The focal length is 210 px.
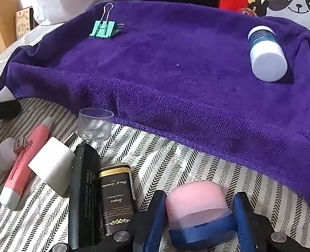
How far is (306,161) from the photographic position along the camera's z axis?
9.7cm

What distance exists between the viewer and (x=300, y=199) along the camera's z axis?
107 mm

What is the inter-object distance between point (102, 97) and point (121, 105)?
1.7cm

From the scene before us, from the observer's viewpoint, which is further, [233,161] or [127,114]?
[127,114]

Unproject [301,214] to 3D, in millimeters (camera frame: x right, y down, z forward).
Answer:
(92, 57, 101)

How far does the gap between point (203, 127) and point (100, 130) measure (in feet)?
0.28

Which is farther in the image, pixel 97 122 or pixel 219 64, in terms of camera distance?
pixel 219 64

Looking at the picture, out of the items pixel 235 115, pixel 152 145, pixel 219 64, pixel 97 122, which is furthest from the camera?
pixel 219 64

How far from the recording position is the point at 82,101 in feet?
0.55

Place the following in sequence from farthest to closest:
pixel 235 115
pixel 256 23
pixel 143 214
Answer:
pixel 256 23, pixel 235 115, pixel 143 214

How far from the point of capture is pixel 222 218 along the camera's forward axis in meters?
0.10

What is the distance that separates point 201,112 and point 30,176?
0.467ft

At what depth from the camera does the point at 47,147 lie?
0.440ft

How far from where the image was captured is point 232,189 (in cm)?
12.2

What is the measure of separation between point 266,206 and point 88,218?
0.356 feet

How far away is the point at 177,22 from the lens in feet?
0.92

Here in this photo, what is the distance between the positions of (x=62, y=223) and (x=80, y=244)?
1.30 inches

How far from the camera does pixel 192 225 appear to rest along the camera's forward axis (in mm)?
96

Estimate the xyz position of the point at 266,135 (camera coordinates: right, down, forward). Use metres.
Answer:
(0.063, 0.005, 0.106)

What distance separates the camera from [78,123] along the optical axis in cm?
17.8

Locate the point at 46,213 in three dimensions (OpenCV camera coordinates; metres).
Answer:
(-0.081, 0.058, 0.126)

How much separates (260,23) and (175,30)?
117 mm

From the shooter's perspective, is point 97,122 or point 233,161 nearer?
point 233,161
